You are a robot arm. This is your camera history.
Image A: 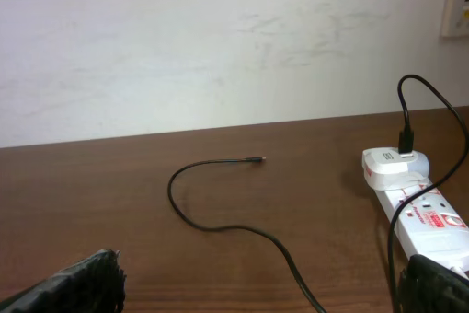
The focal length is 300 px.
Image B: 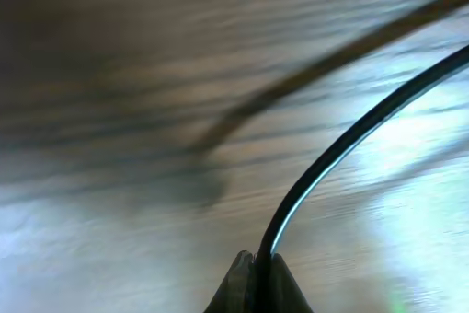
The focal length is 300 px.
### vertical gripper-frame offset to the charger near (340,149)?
3.6cm up

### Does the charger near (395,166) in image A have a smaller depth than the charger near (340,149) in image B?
no

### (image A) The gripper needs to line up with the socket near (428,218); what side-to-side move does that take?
16.8cm to the right

